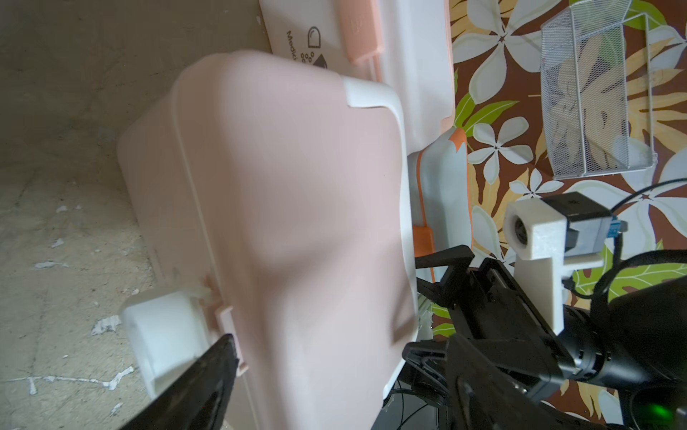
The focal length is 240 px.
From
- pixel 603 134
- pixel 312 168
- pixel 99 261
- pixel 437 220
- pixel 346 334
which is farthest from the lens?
pixel 603 134

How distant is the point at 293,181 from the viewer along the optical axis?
0.312ft

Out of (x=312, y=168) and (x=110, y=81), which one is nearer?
(x=312, y=168)

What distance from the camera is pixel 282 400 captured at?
103 mm

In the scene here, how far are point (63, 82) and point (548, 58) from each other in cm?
74.6

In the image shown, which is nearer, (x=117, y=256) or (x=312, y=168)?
(x=312, y=168)

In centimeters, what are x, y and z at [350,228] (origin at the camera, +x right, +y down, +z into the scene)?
(0.4, 0.8, 12.3)

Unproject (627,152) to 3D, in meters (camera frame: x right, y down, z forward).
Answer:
(0.552, -0.108, 0.464)

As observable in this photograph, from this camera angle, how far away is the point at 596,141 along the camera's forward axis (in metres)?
0.490

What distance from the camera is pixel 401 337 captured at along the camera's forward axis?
0.185 meters

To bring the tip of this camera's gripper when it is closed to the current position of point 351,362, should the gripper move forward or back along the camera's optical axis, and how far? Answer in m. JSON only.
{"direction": "forward", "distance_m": 0.038}

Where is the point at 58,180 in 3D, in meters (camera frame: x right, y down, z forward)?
(-0.178, -0.019, 0.150)

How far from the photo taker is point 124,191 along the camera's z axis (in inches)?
6.91

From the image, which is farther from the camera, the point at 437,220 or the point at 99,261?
the point at 437,220

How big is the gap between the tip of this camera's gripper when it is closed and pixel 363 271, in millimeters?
47

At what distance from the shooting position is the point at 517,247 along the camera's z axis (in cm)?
17.1

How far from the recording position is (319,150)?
0.337 feet

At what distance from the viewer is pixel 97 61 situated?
163 mm

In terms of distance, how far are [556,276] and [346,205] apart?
0.150 meters

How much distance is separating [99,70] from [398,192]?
218 millimetres

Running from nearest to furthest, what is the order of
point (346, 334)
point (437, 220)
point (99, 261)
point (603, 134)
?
point (346, 334), point (99, 261), point (437, 220), point (603, 134)

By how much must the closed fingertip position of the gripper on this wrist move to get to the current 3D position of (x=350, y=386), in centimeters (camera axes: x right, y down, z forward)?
(0.5, 4.0, 3.8)

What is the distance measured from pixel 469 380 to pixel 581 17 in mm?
722

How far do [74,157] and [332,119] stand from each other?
0.578ft

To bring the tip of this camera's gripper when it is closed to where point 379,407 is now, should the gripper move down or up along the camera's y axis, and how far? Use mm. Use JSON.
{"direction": "down", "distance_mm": 72}

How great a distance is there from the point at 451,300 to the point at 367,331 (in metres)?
0.148

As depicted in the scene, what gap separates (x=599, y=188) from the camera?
19.44 inches
